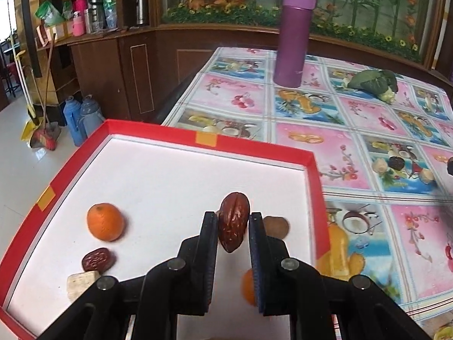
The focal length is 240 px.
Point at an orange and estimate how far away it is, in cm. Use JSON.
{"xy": [105, 219], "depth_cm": 16.4}
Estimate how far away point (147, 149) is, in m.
0.276
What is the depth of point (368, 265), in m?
0.182
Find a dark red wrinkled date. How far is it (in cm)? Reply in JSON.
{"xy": [234, 212], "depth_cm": 12.3}
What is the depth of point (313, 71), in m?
0.556
